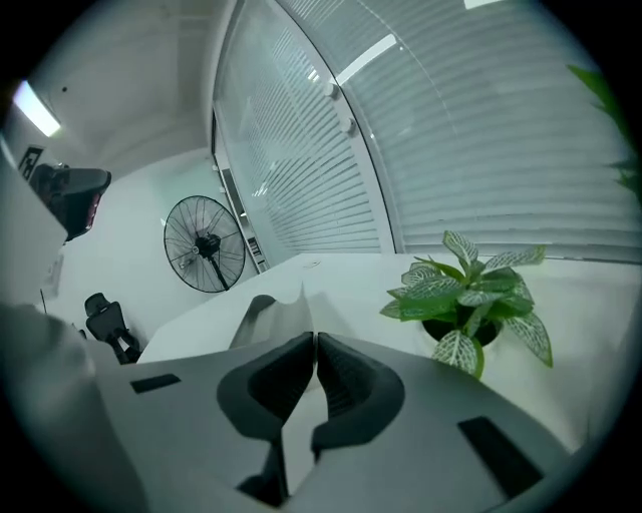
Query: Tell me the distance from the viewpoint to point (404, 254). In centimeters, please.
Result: approximately 28.8 centimeters
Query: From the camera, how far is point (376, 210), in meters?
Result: approximately 0.305 meters
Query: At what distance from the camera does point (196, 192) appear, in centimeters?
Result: approximately 148.8 centimeters
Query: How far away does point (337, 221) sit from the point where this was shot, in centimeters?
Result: approximately 43.9 centimeters
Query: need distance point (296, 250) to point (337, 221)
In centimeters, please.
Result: approximately 35.0 centimeters
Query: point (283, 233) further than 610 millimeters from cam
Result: yes
